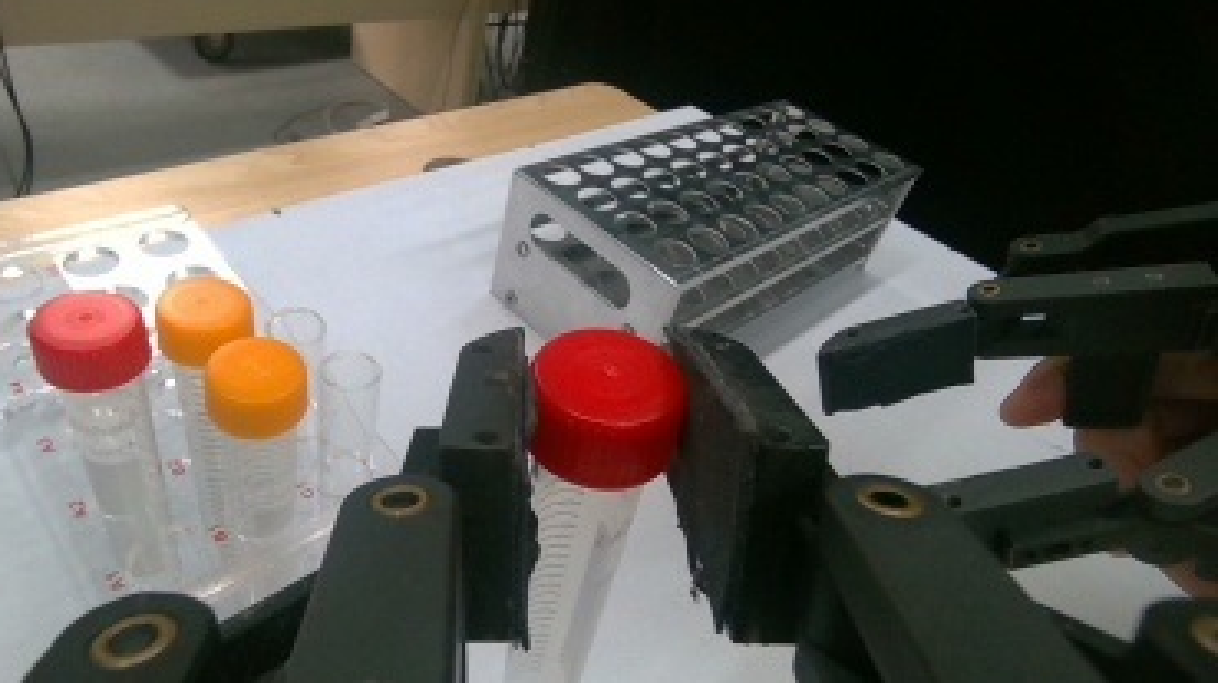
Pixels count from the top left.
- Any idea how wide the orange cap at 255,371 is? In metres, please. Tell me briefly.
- From the image, the width of the orange cap at 255,371 is estimated at 0.019 m.
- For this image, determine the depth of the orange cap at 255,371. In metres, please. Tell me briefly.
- In this image, the depth of the orange cap at 255,371 is roughly 0.149 m.
